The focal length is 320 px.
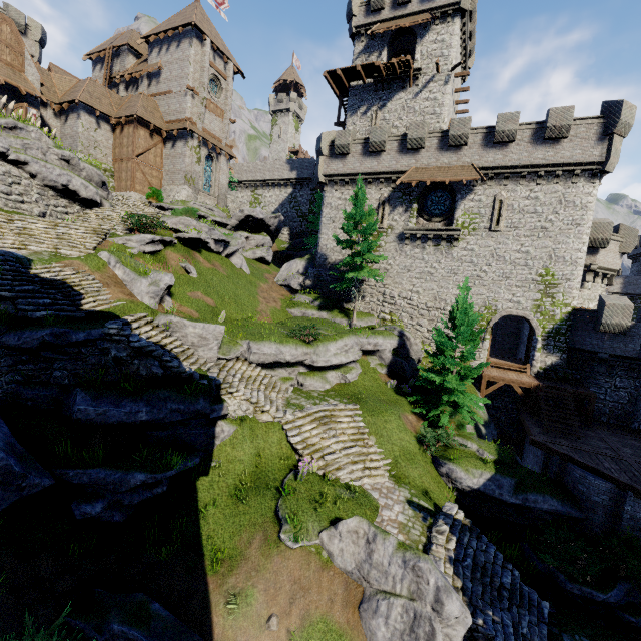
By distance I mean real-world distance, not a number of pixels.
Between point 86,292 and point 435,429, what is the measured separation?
57.9 feet

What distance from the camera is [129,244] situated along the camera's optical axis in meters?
18.1

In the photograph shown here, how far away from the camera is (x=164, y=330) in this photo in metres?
15.0

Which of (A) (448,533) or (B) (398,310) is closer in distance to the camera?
(A) (448,533)

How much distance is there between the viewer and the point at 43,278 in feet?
41.8

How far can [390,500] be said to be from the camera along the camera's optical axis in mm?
12281

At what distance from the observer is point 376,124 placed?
3148 centimetres

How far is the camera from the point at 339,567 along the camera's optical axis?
937 centimetres

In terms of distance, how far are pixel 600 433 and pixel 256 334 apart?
20403 millimetres

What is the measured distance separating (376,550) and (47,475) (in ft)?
31.1

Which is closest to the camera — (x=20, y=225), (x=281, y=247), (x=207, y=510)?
(x=207, y=510)

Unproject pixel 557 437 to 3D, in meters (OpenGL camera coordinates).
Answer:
(12.67, -6.24, -17.14)

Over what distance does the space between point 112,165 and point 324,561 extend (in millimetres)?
35775

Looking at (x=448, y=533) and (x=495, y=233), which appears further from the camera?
(x=495, y=233)

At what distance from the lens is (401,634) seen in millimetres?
8086

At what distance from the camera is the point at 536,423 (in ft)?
62.1

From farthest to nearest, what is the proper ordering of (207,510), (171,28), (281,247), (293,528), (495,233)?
(281,247) > (171,28) > (495,233) > (207,510) > (293,528)

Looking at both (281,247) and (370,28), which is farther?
(281,247)

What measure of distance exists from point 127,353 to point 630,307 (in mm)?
26418

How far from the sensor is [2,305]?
10.2 metres

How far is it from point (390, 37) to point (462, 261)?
78.8ft

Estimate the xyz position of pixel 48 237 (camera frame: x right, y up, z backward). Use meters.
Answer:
(-13.47, 4.09, -15.88)

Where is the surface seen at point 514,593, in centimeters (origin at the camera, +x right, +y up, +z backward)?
(629, -885, -1040)
